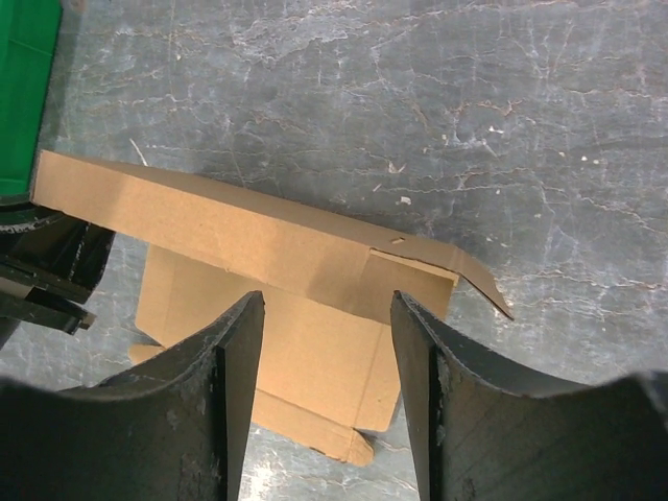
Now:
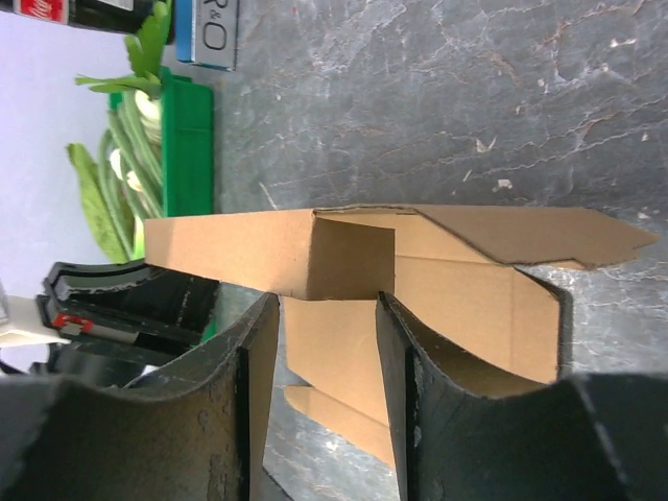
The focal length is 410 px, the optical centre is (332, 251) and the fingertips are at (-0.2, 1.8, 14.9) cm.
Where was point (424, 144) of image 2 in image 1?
[343, 153]
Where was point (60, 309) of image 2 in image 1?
out of view
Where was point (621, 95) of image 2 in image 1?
[490, 162]
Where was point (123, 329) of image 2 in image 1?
[20, 281]
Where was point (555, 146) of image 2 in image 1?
[445, 183]
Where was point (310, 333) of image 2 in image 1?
[175, 295]
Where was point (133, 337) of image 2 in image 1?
[26, 291]
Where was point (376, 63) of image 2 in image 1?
[308, 69]
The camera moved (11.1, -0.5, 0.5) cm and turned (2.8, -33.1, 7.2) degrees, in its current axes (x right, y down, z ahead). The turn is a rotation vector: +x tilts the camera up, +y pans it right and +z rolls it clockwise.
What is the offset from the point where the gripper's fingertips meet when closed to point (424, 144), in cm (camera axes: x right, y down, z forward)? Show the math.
Match in image 1: (343, 153)
Lens distortion: small
Without the rotation = (343, 153) rotated by (-2.8, 33.1, -7.2) degrees = (597, 139)
Shift in x = 597 - 424 = 173 px
Pixels from centre = 597 - 332 = 265 px
Depth = (focal length * move right - pixels from centre * move ahead) / shift = (410 * 11.1 - 265 * 0.5) / 173 = (4551 - 132.5) / 173 = 4418.5 / 173 = 25.5 cm
Right of the camera = (x - centre x) * depth / focal length = (424 - 332) * 25.5 / 410 = 5.7 cm
Down from the camera = (y - centre y) * depth / focal length = (144 - 251) * 25.5 / 410 = -6.7 cm
From the fingertips = (right, down, depth) - fingertips = (5.7, -6.7, 25.5) - (-0.2, 1.8, 14.9) = (5.9, -8.5, 10.6) cm
Between the fingers? no
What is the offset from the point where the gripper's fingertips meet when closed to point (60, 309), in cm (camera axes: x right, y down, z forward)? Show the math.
Match in image 1: out of view, so can't triangulate
Estimated depth: about 23.1 cm
Right of the camera: about -15.6 cm
Down from the camera: about 3.3 cm
From the fingertips = (right, down, depth) - fingertips = (-15.6, 3.3, 23.1) - (-0.2, 1.8, 14.9) = (-15.4, 1.5, 8.2) cm
Between the fingers? no
